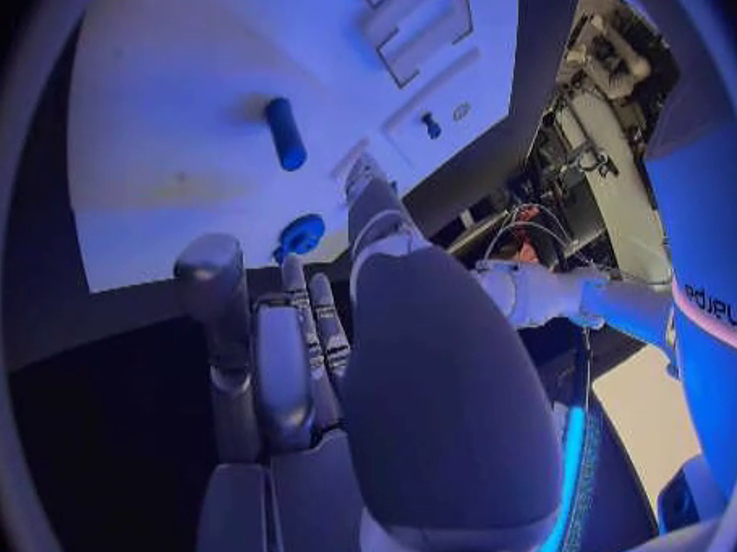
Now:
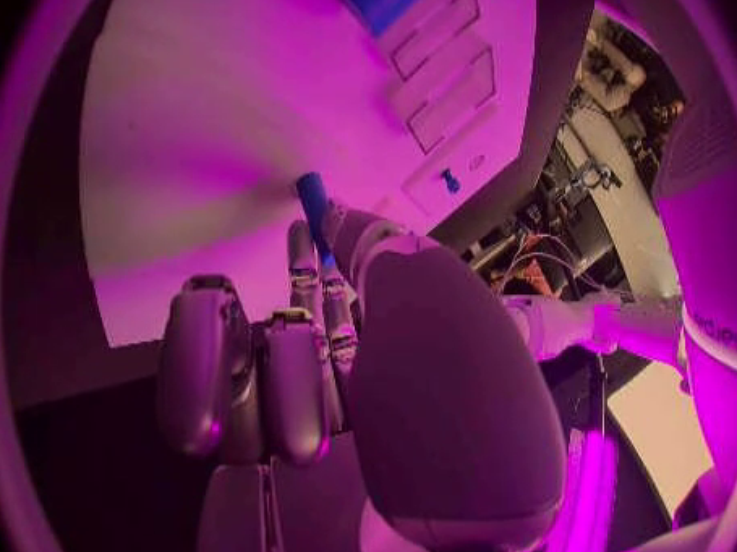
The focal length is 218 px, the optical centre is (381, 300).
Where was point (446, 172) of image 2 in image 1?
[427, 116]
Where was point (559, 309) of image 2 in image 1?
[546, 278]
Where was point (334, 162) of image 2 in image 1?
[308, 92]
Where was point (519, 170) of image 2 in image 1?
[508, 133]
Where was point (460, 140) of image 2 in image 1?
[441, 82]
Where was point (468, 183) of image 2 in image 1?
[453, 135]
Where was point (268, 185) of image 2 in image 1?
[242, 111]
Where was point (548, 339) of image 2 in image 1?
[533, 306]
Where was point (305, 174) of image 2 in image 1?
[275, 98]
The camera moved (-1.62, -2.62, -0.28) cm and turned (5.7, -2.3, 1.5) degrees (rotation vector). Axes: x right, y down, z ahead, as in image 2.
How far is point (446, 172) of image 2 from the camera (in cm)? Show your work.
Match in image 1: (427, 116)
Lens distortion: too large to triangulate
Depth ≈ 20.4 cm
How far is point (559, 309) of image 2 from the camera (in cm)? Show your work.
Match in image 1: (546, 278)
Lens distortion: too large to triangulate
Depth ≈ 36.6 cm
